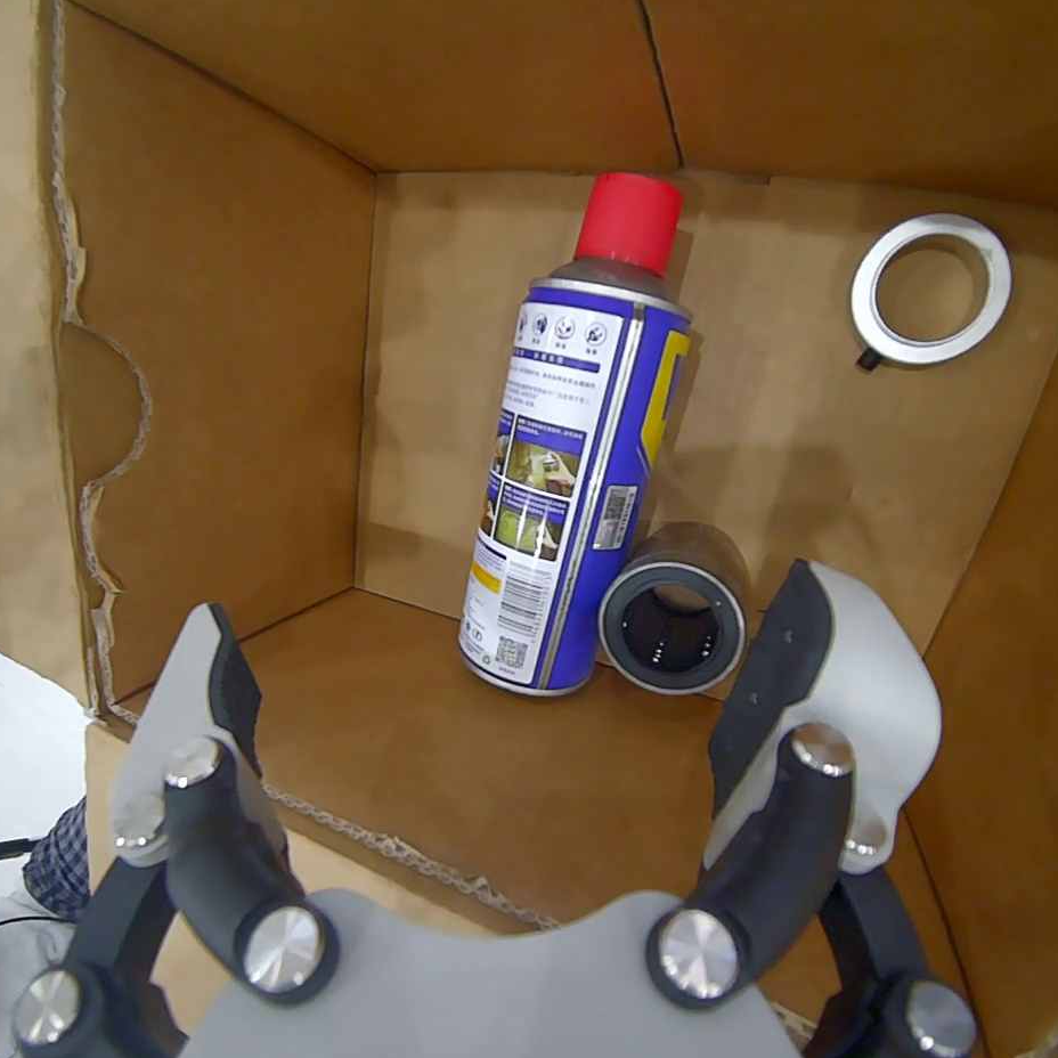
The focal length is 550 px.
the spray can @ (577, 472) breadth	0.062m
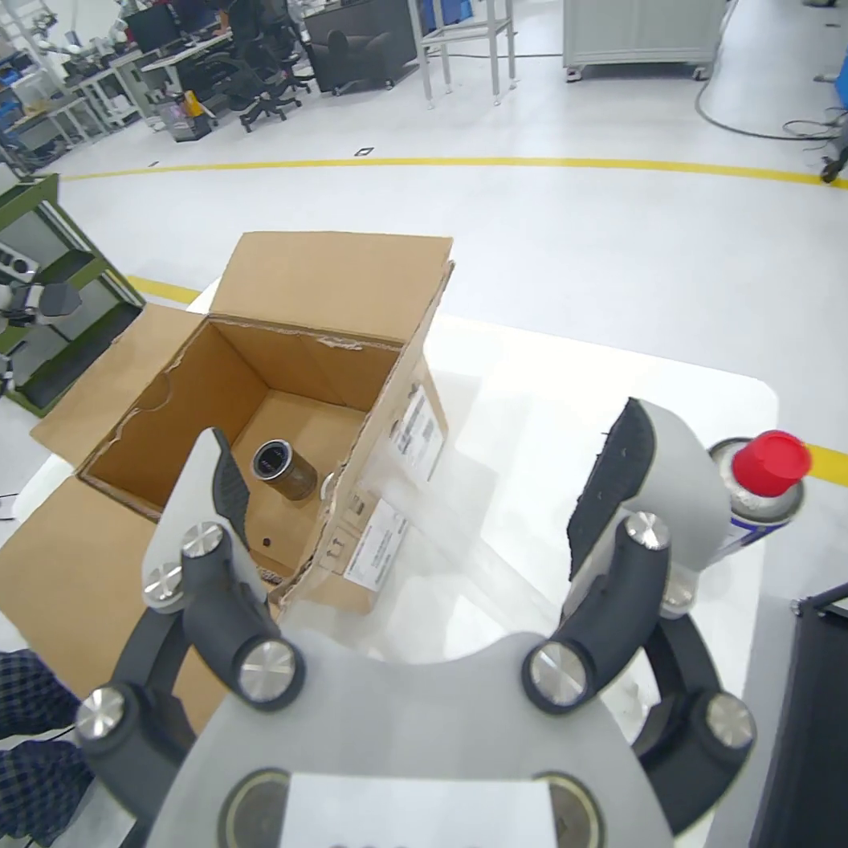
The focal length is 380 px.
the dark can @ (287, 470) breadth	0.047m
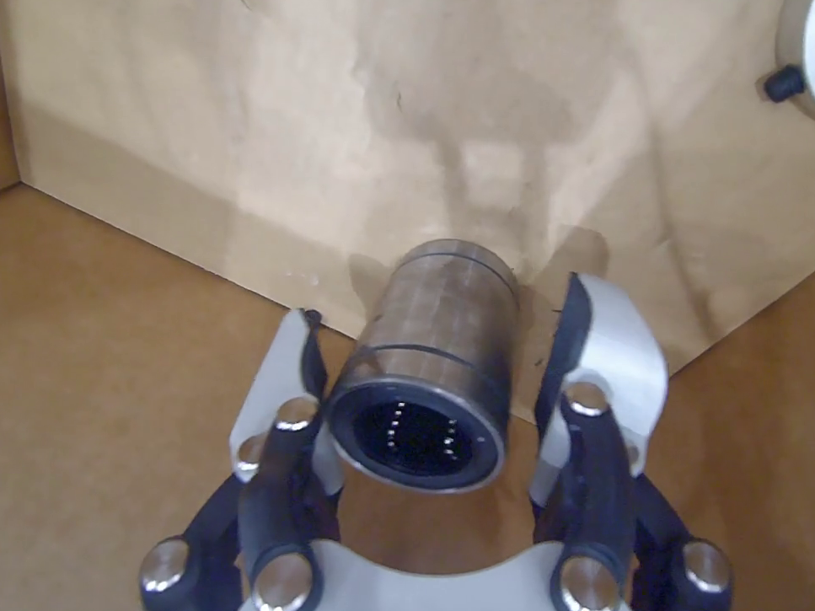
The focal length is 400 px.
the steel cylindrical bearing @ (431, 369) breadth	0.044m
